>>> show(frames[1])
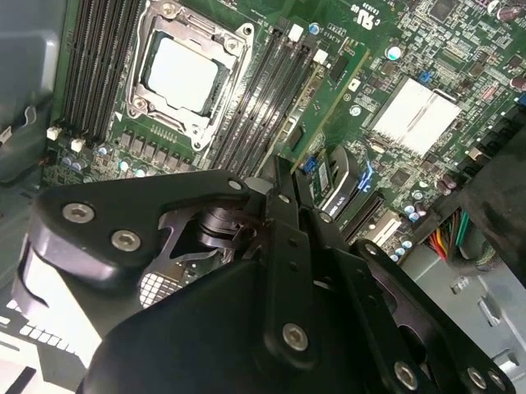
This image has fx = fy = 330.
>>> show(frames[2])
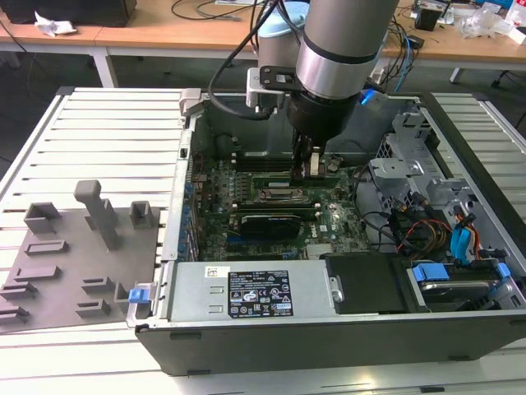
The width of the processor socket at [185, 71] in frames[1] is 3.0 inches.
